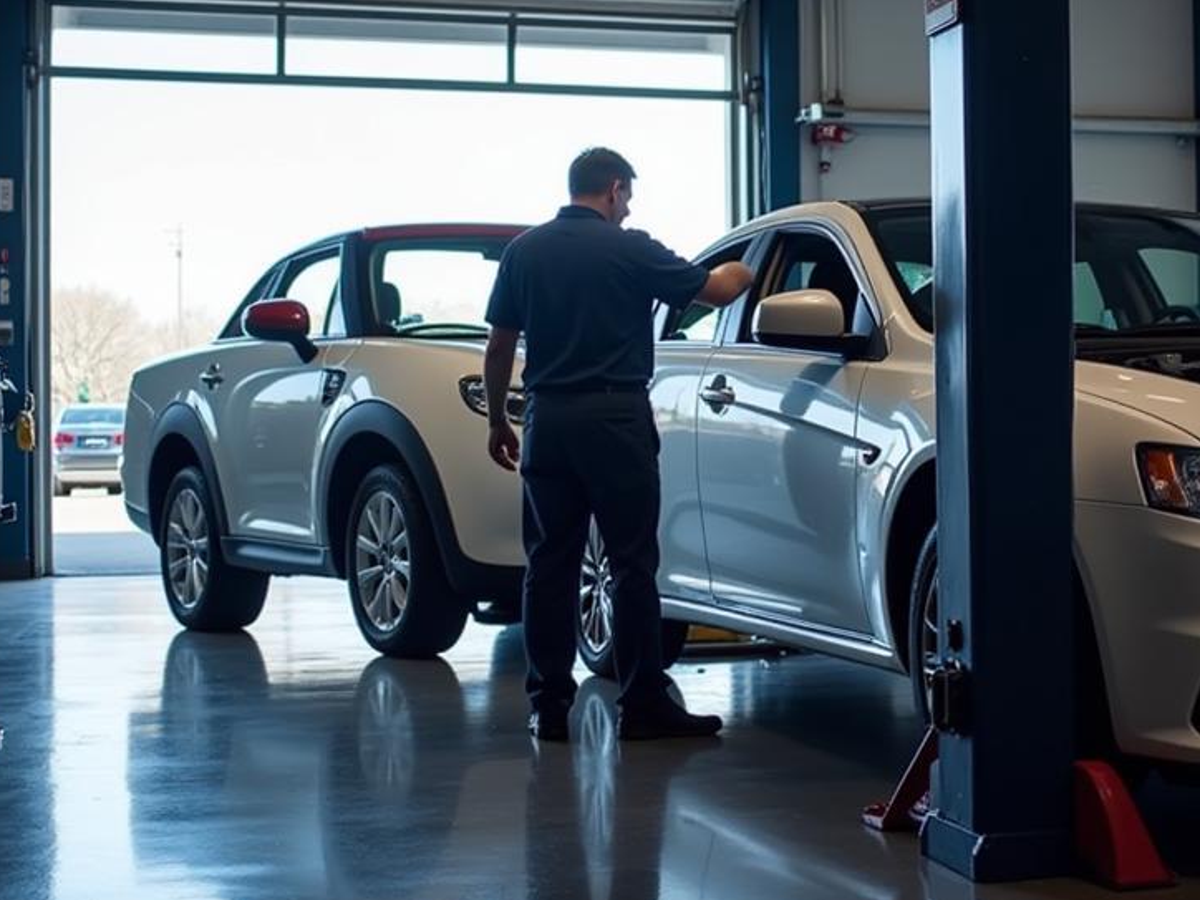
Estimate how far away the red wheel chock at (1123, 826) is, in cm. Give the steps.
Edges: (1075, 763), (1141, 890)
Actual size ≈ 27.4 cm
Apparent size = √((1141 - 1075)² + (890 - 763)²) = 143 px
Focal length ≈ 2110 px
Distance from the camera = focal length · actual size / apparent size = 2110 · 27.4 / 143 = 404.3 cm
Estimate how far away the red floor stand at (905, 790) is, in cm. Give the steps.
Edges: (938, 733), (866, 826)
Actual size ≈ 25.3 cm
Apparent size = √((938 - 866)² + (826 - 733)²) = 118 px
Distance from the camera = focal length · actual size / apparent size = 2110 · 25.3 / 118 = 452.4 cm
